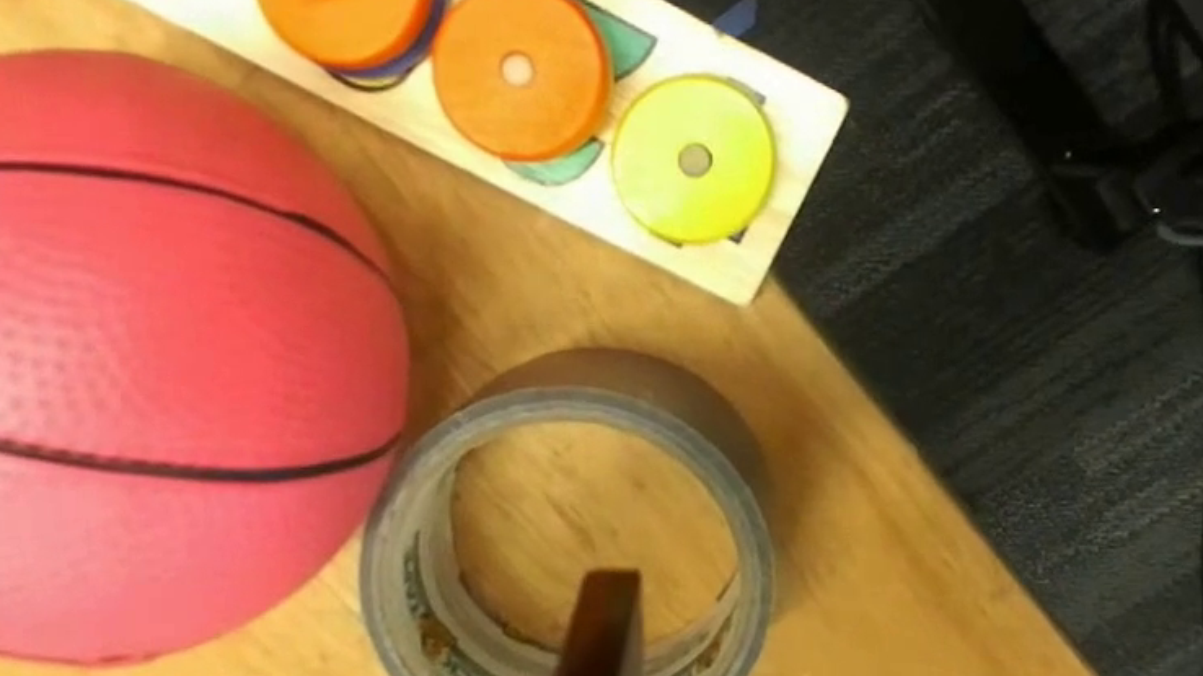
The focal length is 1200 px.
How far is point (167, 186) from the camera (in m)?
0.204
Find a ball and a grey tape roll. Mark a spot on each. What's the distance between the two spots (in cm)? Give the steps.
Ball: pixel (64, 341), depth ≈ 19.4 cm
Grey tape roll: pixel (455, 655), depth ≈ 28.7 cm
Difference in the image plane ≈ 7.9 cm
Depth difference = 28.7 - 19.4 = 9.3 cm
Distance = √(difference in the image plane² + depth difference²) = √(7.9² + 9.3²) = 12.2 cm
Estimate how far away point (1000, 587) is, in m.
0.311
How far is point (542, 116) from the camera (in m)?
0.252
